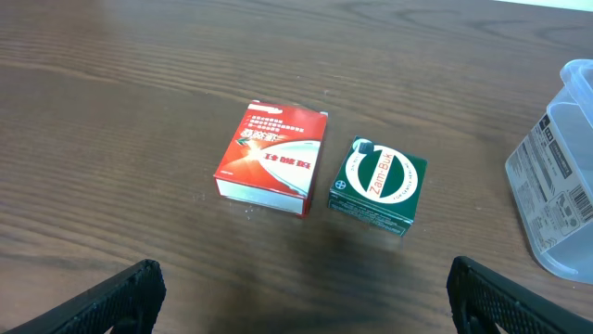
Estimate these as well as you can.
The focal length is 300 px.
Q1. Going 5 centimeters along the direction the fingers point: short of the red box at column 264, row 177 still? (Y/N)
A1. Y.

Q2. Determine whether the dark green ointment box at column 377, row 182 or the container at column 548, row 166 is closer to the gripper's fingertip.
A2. The dark green ointment box.

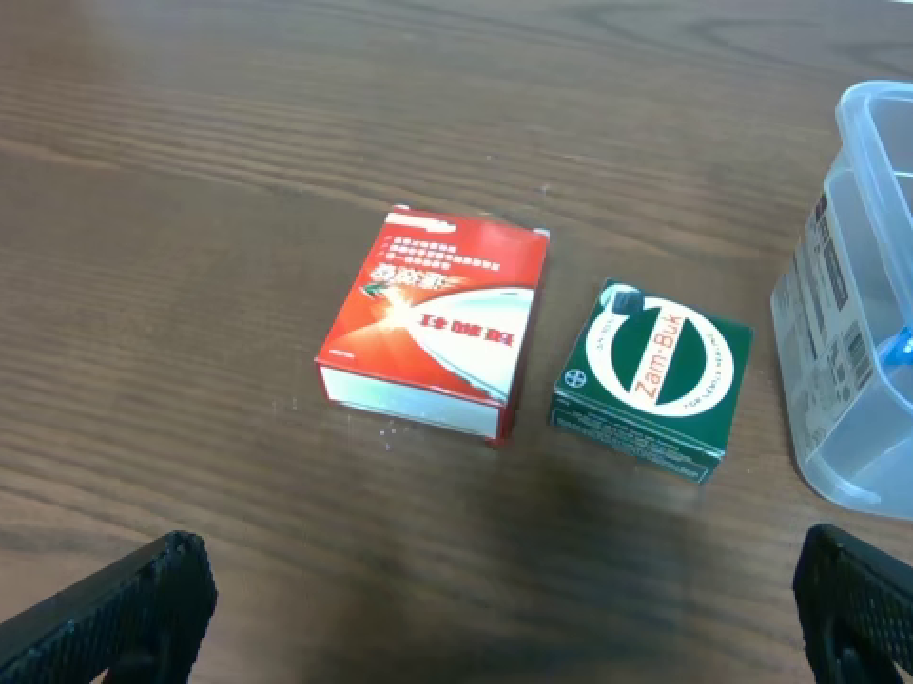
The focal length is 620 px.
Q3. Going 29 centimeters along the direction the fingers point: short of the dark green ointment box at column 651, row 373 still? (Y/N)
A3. N.

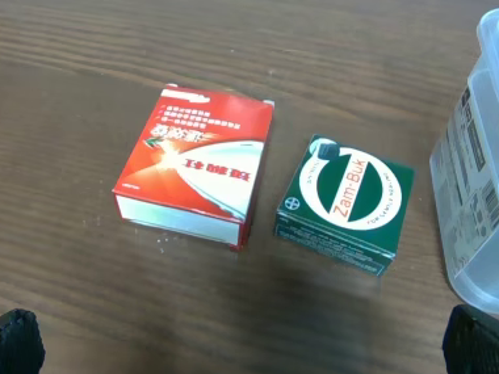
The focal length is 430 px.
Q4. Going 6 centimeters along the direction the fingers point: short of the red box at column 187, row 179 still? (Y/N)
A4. Y.

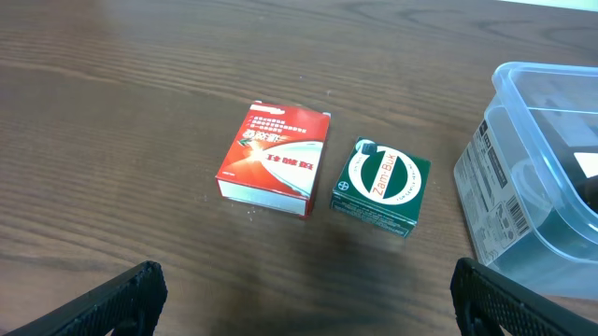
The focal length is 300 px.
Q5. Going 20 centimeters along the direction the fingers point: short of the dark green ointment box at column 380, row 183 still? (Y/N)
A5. N.

